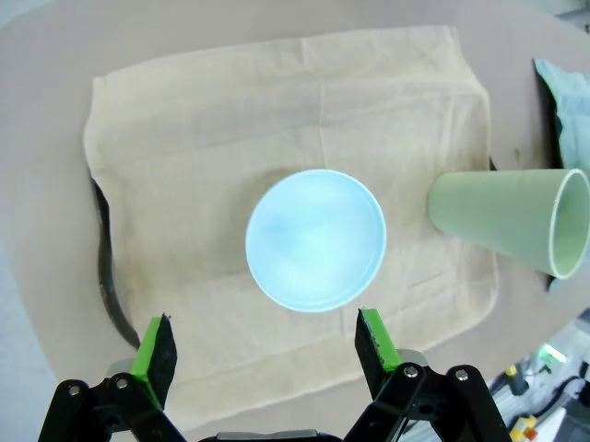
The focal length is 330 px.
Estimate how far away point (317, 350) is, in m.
0.328
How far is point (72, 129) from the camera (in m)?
0.246
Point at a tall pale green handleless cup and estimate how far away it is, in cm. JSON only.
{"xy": [527, 215], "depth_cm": 20.8}
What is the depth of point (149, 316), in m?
0.283
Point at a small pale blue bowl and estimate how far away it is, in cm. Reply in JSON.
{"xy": [316, 237], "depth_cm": 29.7}
